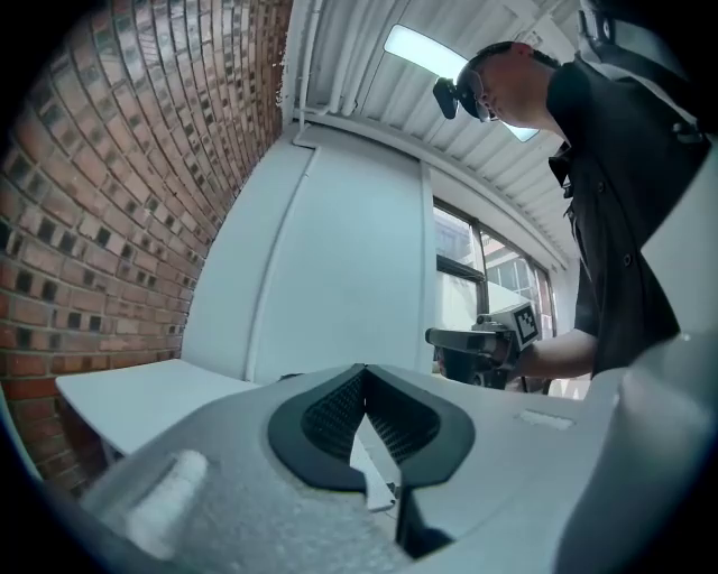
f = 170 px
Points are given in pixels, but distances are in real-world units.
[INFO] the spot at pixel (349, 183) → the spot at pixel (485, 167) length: 62 inches.
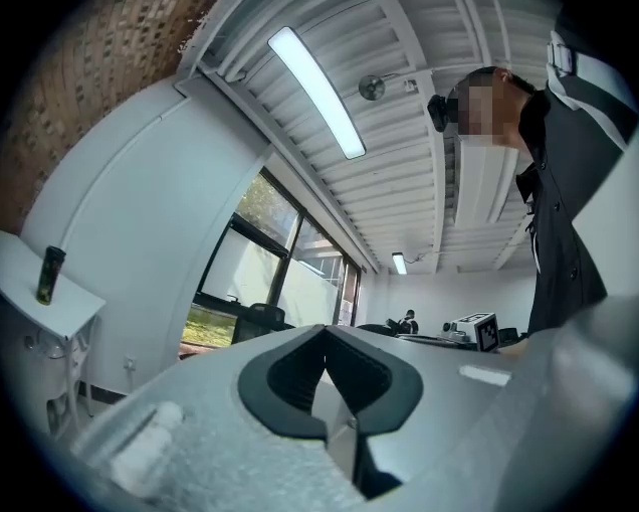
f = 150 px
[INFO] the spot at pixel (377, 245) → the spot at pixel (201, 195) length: 129 inches.
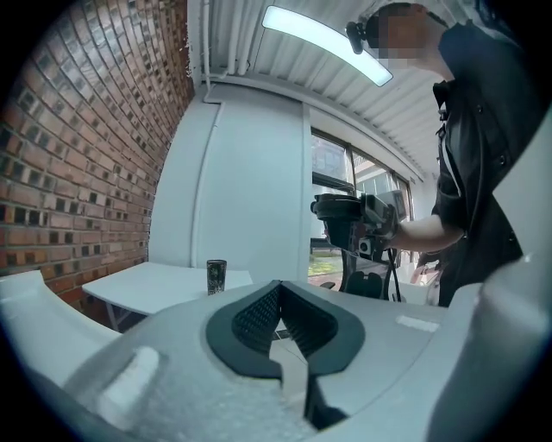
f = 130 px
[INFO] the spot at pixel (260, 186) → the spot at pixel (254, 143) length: 17 inches.
